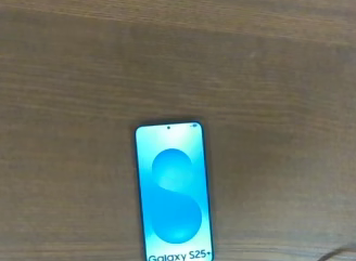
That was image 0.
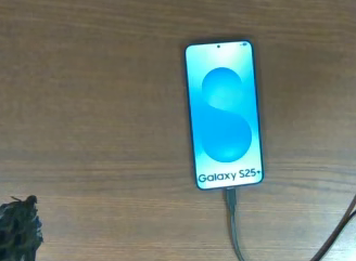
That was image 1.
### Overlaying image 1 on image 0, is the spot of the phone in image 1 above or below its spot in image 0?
Above

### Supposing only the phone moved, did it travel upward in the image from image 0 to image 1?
Yes

